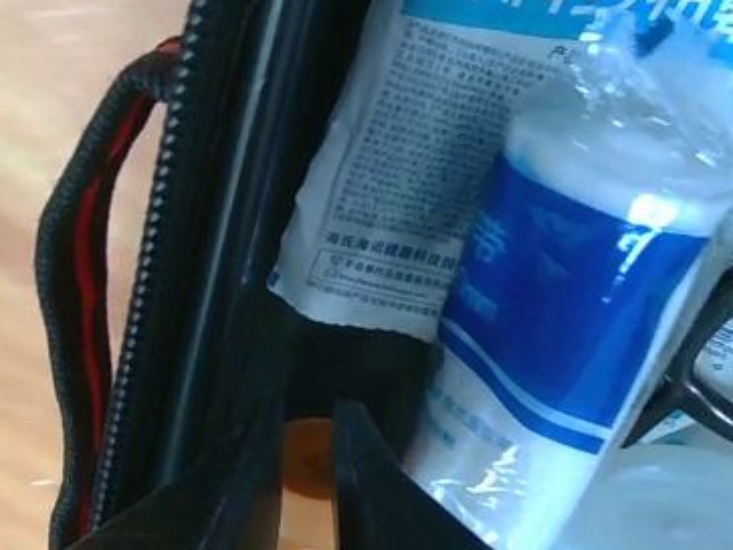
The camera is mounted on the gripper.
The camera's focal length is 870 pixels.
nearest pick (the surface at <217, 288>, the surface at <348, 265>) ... the surface at <217, 288>
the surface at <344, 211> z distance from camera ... 15.1 cm
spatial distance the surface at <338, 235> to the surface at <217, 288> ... 2.8 cm
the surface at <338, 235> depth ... 15.2 cm
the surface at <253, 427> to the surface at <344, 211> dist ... 4.4 cm
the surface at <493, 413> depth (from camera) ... 14.6 cm
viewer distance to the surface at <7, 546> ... 22.5 cm
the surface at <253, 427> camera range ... 12.4 cm
